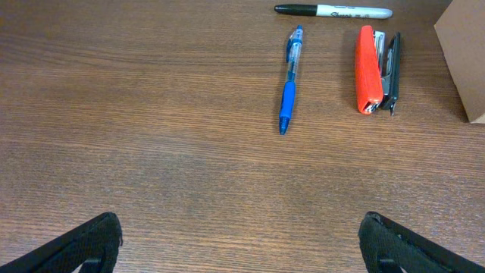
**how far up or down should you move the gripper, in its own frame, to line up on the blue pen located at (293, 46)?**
Shift 4.3 cm up.

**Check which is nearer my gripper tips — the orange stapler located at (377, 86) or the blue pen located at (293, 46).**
The orange stapler — that one's closer.

